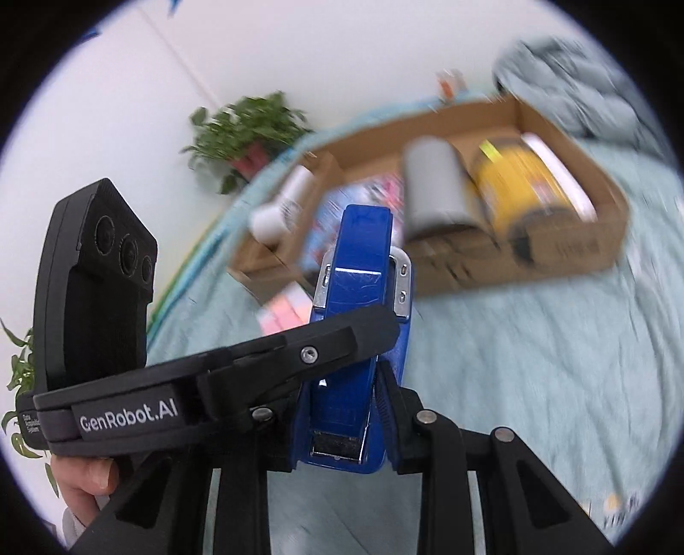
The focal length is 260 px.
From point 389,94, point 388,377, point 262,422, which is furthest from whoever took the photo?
point 389,94

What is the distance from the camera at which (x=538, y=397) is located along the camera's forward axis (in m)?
0.15

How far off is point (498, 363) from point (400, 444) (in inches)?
6.12

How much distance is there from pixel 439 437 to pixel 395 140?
1.686 feet

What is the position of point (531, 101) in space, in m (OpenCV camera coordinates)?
(0.333, -0.340, 0.287)

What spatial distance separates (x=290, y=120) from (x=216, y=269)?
74.6cm

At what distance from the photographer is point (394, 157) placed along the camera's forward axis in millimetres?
477

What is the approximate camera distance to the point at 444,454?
0.06m

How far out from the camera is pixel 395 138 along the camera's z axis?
17.46 inches

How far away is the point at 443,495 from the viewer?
0.05 metres

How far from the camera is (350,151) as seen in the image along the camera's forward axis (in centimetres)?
48.7

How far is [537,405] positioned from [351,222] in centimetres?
18.5

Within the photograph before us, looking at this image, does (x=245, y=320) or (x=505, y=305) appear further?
(x=245, y=320)

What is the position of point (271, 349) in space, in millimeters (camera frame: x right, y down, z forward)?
(-20, 16, 70)

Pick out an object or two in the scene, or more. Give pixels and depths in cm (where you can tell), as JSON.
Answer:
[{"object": "pale green quilted bed", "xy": [535, 363], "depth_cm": 16.4}, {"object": "yellow can", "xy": [517, 188]}]

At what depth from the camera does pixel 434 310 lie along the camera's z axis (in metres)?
0.25

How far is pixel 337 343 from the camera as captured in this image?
81 millimetres
